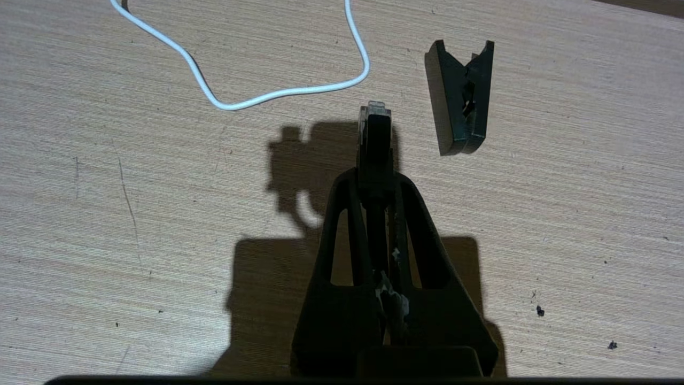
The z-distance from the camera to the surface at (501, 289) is 0.189 m.
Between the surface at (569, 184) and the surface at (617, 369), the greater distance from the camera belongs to the surface at (569, 184).
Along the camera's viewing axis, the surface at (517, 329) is 0.183 m out.
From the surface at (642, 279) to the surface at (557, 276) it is 0.048 m.
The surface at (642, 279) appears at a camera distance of 0.193 m.
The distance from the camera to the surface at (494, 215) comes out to 0.200 m.
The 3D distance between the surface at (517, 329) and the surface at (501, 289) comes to 0.022 m.
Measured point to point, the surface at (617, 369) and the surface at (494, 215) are 0.098 m apart.
